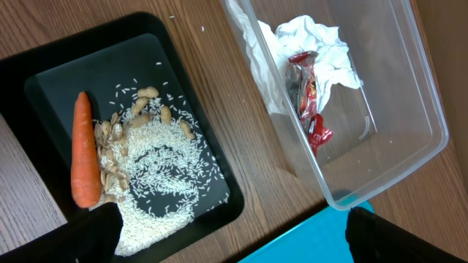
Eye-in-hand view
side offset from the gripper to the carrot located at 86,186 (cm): 16.9 to the left
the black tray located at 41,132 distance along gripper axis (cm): 17.4
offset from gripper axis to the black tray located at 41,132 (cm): 22.6 to the left and 4.8 down
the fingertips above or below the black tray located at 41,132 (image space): below
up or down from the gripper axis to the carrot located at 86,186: down
